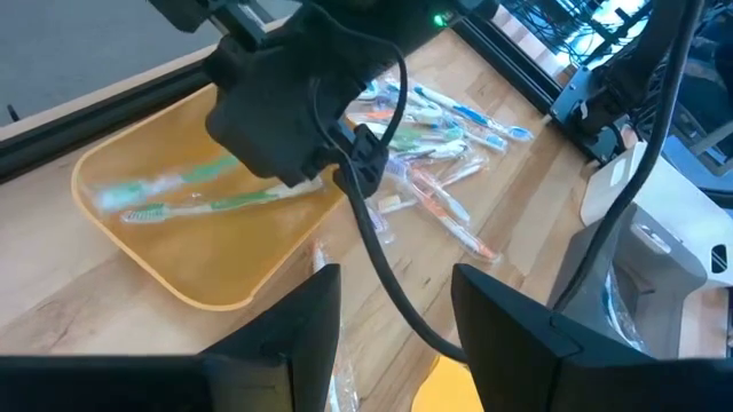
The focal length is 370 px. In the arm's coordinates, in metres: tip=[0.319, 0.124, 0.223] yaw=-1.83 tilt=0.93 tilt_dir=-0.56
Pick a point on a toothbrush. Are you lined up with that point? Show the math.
Toothbrush: at (156, 212)
Going straight down, the gripper lands at: (277, 367)
Error right in the picture ≈ -0.112 m
Error up in the picture ≈ 0.105 m
Picture right, in the arm's axes = (cos(yaw), sin(yaw)) = (cos(-1.83), sin(-1.83)) = (-0.256, -0.967)
Picture up, in the arm's axes = (-sin(yaw), cos(yaw)) = (0.967, -0.256)
Move = error right × picture right + error up × picture up = -0.112 × (-0.256, -0.967) + 0.105 × (0.967, -0.256) = (0.130, 0.081) m
Target = tip + move = (0.319, 0.124) + (0.130, 0.081) = (0.449, 0.205) m
Length of the move = √(0.130² + 0.081²) = 0.153 m
Lined up (within 0.02 m)? 0.153 ≥ 0.02, so no
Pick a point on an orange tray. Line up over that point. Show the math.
Orange tray: at (212, 255)
Going straight down, the gripper lands at: (277, 367)
Error right in the picture ≈ -0.066 m
Error up in the picture ≈ 0.086 m
Picture right, in the arm's axes = (cos(yaw), sin(yaw)) = (cos(-1.83), sin(-1.83)) = (-0.256, -0.967)
Picture up, in the arm's axes = (-sin(yaw), cos(yaw)) = (0.967, -0.256)
Move = error right × picture right + error up × picture up = -0.066 × (-0.256, -0.967) + 0.086 × (0.967, -0.256) = (0.100, 0.042) m
Target = tip + move = (0.319, 0.124) + (0.100, 0.042) = (0.419, 0.166) m
Length of the move = √(0.100² + 0.042²) = 0.108 m
Lined up before the move (within 0.02 m)? 0.108 ≥ 0.02, so no
